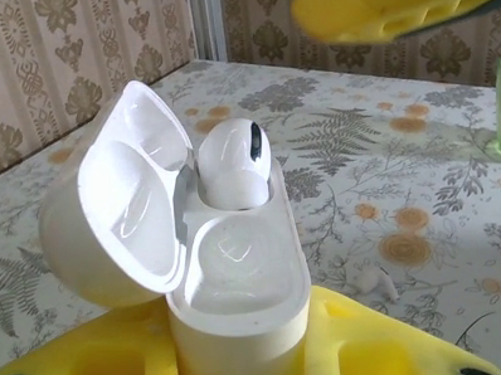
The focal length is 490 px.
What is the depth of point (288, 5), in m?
0.793
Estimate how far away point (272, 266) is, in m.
0.075
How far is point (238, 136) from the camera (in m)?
0.098
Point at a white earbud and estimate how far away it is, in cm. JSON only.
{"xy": [236, 150], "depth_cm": 9.6}
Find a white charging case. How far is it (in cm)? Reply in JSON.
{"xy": [130, 232], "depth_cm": 6.7}
